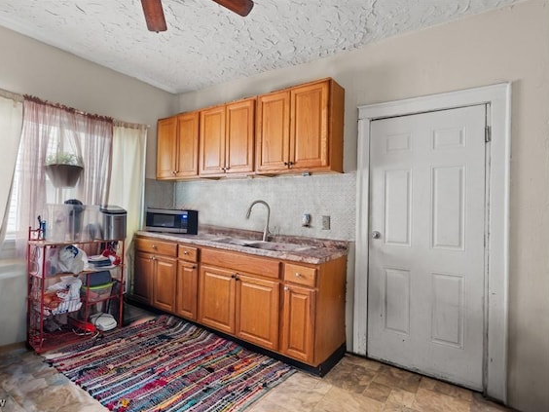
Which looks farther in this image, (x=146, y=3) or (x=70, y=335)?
(x=70, y=335)

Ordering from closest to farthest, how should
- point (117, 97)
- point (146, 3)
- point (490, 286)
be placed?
1. point (146, 3)
2. point (490, 286)
3. point (117, 97)

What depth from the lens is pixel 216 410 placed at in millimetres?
1846

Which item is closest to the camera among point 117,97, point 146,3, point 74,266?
point 146,3

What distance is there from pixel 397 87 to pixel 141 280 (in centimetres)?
310

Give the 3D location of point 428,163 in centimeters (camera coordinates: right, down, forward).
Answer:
(113, -32, 237)

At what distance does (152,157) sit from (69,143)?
1026mm

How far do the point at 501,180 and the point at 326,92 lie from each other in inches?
53.5

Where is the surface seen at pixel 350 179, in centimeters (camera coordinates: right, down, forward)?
(65, -22, 272)

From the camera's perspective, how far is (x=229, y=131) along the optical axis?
122 inches

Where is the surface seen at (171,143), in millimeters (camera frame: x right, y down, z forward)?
(-1193, -722, 3618)

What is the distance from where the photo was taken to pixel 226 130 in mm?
3128

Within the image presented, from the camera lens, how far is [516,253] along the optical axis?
207cm

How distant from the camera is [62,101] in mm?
2841

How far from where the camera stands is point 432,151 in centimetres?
236

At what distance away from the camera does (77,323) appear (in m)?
2.78

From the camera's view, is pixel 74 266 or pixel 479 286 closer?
pixel 479 286

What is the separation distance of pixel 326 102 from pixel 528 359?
7.14ft

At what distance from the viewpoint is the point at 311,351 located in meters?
2.22

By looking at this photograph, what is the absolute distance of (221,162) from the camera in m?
3.17

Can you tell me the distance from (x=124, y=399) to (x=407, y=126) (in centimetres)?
269

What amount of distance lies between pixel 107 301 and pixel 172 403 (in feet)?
5.34
